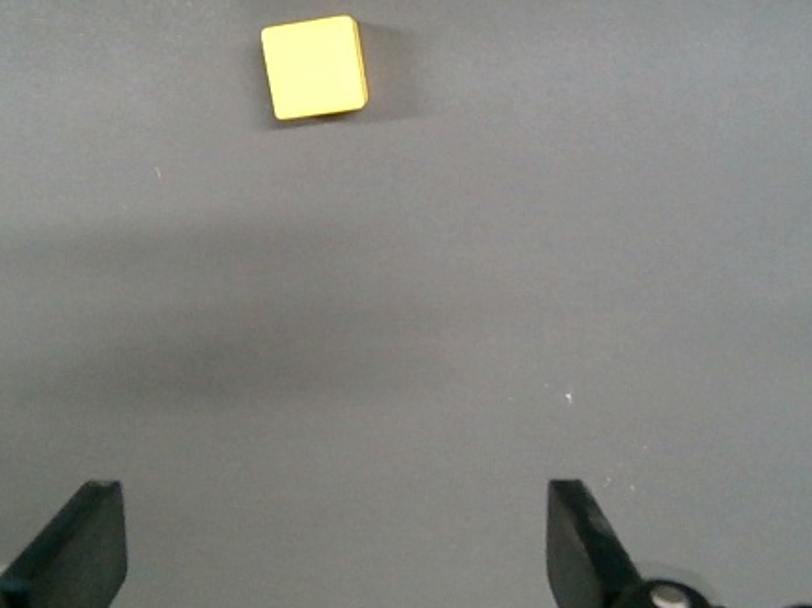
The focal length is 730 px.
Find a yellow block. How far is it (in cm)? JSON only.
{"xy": [312, 56], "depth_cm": 38.9}
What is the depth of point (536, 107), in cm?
44.2
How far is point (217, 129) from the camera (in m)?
0.45
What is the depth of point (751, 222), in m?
0.45
